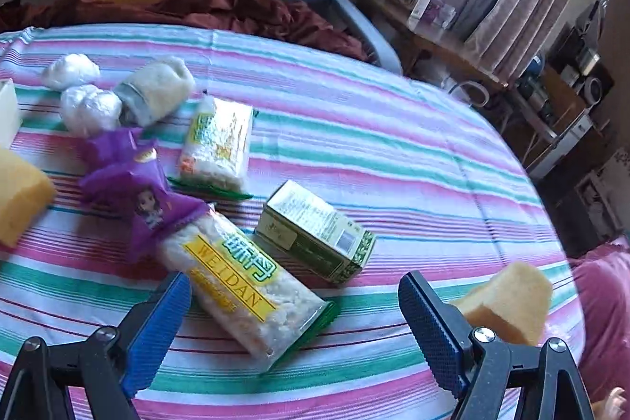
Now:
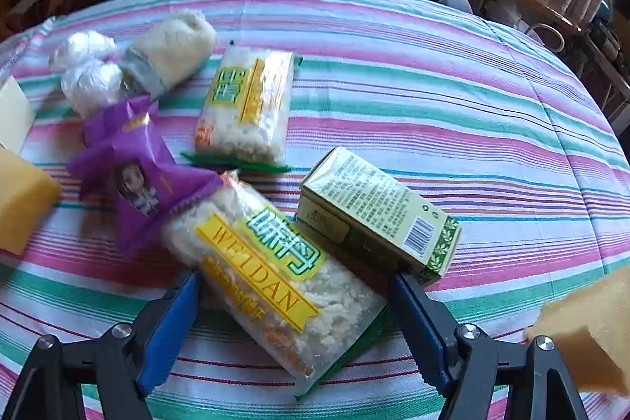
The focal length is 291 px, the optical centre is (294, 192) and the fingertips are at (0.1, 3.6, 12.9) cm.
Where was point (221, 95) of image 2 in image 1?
[200, 135]
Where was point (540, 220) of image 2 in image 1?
[444, 241]
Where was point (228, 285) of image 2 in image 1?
[208, 286]
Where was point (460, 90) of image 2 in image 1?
[382, 142]
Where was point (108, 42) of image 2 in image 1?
[95, 68]
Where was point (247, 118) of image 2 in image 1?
[221, 156]
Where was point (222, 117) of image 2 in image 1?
[201, 152]
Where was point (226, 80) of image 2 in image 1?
[203, 124]
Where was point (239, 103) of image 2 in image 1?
[214, 144]
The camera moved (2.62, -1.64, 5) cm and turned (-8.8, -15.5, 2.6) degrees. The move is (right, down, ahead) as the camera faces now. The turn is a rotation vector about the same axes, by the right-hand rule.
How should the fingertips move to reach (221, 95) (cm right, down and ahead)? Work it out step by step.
Match in image 1: (200, 135)
Lens distortion: small
With the camera's turn undone = (200, 135) rotated by (8.8, 15.5, -2.6) degrees = (276, 93)
Parallax in x = 276 - 221 = 55 px
Pixels from centre = 276 - 294 = -18 px
Depth = (focal length · move right - pixels from centre · move ahead) / parallax = (291 · 2.62 - (-18) · 5) / 55 = (762.42 - (-90)) / 55 = 852.42 / 55 = 15.5 cm
Right of the camera ≈ -4.1 cm
Down from the camera ≈ -5.5 cm
From the fingertips = (right, down, depth) - fingertips = (-4.1, -5.5, 15.5) - (0.1, 3.6, 12.9) = (-4.2, -9.1, 2.6) cm
Between the fingers? no
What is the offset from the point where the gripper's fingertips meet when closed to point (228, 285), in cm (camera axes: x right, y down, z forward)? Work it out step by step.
Match in image 1: (208, 286)
Lens distortion: small
With the camera's turn undone = (208, 286) rotated by (8.8, 15.5, -2.6) degrees = (294, 238)
Parallax in x = 294 - 228 = 66 px
Pixels from centre = 294 - 294 = 0 px
Depth = (focal length · move right - pixels from centre · move ahead) / parallax = (291 · 2.62 - 0 · 5) / 66 = (762.42 - 0) / 66 = 762.42 / 66 = 11.6 cm
Right of the camera ≈ -2.7 cm
Down from the camera ≈ 3.8 cm
From the fingertips = (right, down, depth) - fingertips = (-2.7, 3.8, 11.6) - (0.1, 3.6, 12.9) = (-2.8, 0.2, -1.3) cm
Between the fingers? maybe
